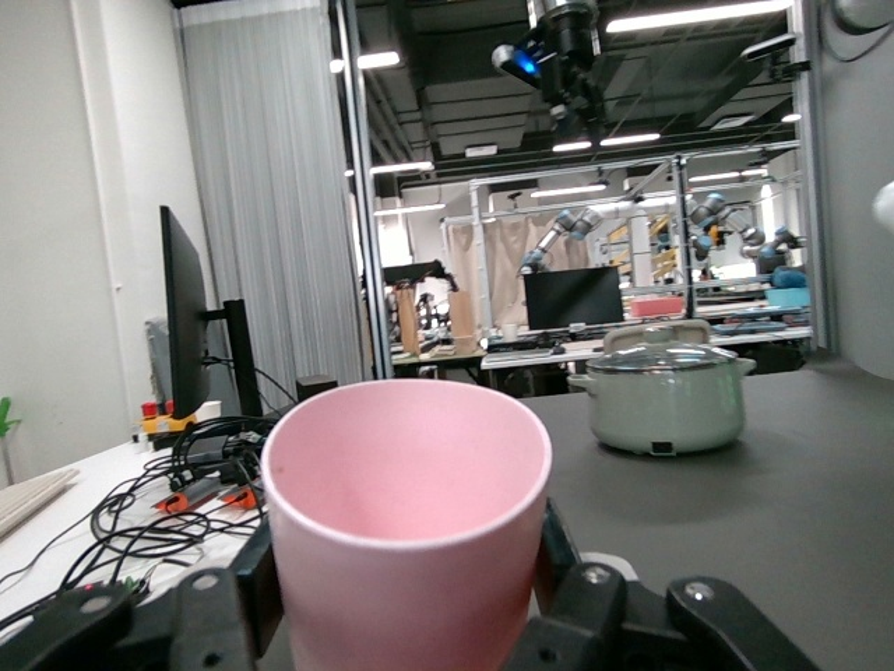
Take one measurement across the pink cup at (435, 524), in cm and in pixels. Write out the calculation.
Real span ~ 5.6 cm
Edges: (270, 524), (541, 524)
Span in the image = 541 - 270 = 271 px
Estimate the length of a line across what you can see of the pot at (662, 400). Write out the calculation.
Real span ~ 26.9 cm
Edges: (570, 380), (743, 401)
Span in the image = sqrt((743 - 570)**2 + (401 - 380)**2) = 174 px
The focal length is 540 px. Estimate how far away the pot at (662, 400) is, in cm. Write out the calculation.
Distance = focal length * real span / span in the image = 540 * 26.9 / 174 = 83.5 cm
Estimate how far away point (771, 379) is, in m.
1.358
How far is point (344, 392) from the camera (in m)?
0.143
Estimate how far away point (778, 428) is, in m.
0.914
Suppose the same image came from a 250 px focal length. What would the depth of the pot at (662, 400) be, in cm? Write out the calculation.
Distance = focal length * real span / span in the image = 250 * 26.9 / 174 = 38.6 cm
